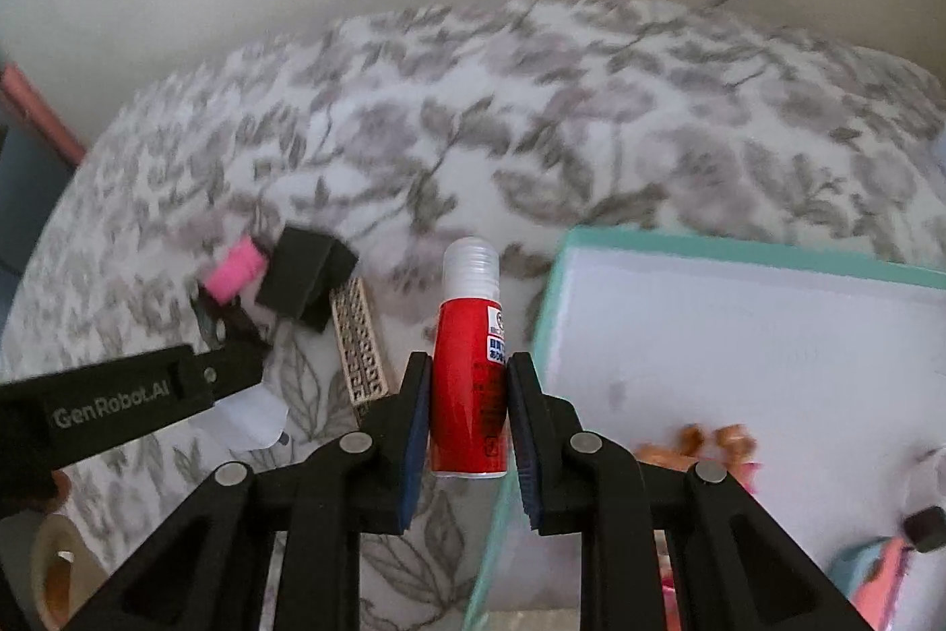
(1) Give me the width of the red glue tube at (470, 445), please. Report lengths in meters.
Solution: 0.021 meters
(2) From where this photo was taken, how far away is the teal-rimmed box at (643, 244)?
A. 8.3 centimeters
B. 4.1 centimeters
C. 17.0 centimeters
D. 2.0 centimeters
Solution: C
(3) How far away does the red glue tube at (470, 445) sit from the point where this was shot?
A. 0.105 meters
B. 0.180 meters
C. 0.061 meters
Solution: A
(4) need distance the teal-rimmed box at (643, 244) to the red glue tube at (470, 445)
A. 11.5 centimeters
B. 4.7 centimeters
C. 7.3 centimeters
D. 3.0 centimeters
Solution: A
